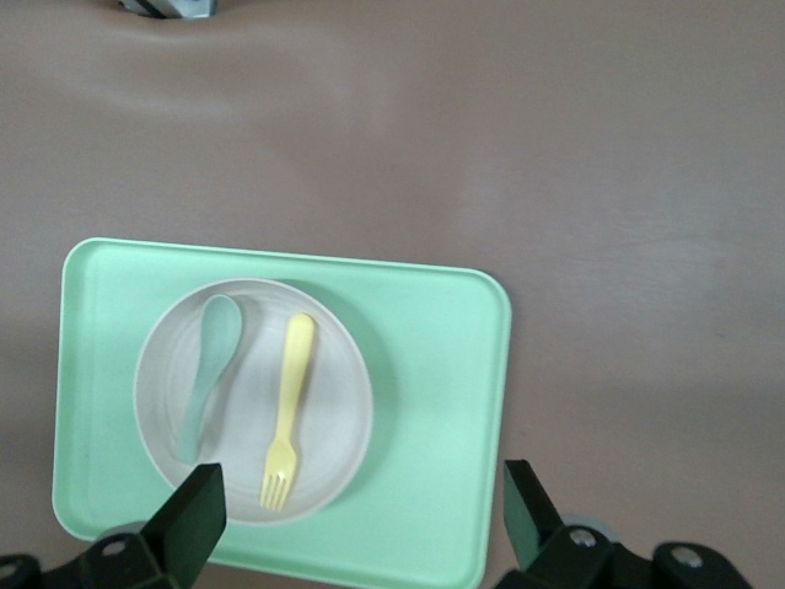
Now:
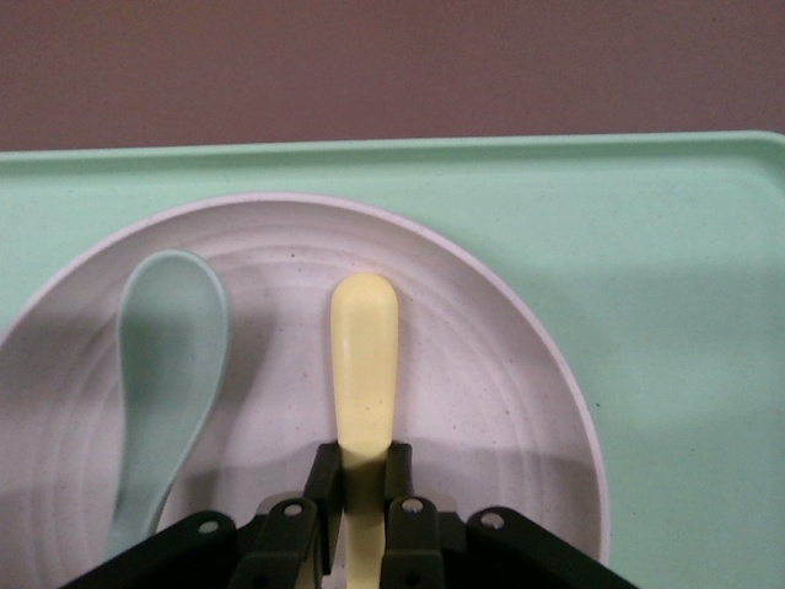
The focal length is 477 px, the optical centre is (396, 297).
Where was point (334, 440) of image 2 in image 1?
[281, 376]
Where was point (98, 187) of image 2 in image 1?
[196, 257]
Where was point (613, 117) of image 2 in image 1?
[420, 249]
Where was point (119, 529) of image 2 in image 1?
[195, 396]
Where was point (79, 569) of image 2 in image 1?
[178, 411]
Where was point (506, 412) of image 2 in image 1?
[352, 375]
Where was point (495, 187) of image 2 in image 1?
[361, 277]
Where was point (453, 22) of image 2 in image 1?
[354, 197]
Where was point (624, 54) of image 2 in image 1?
[430, 220]
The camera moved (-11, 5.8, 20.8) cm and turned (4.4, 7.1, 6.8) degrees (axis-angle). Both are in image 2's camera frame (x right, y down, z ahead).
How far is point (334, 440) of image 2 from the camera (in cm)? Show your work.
Match in image 1: (281, 376)
Lens distortion: small
Without the rotation = (281, 376) rotated by (-4.4, -7.1, -6.8) degrees = (227, 435)
Parallax in x = 227 - 334 = -107 px
Pixels from centre = 227 - 396 = -169 px
Depth = (focal length · move right - pixels from centre · move ahead) / parallax = (477 · (-11) - (-169) · 20.8) / (-107) = (-5247 - (-3515.2)) / (-107) = -1731.8 / (-107) = 16.2 cm
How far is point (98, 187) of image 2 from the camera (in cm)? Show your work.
Match in image 1: (196, 257)
Lens distortion: small
Without the rotation = (196, 257) rotated by (-4.4, -7.1, -6.8) degrees = (121, 321)
Parallax in y = 321 - 187 = 134 px
Pixels from centre = 321 - 297 = 24 px
Depth = (focal length · move down - pixels from centre · move ahead) / parallax = (477 · 5.8 - 24 · 20.8) / 134 = (2766.6 - 499.2) / 134 = 2267.4 / 134 = 16.9 cm
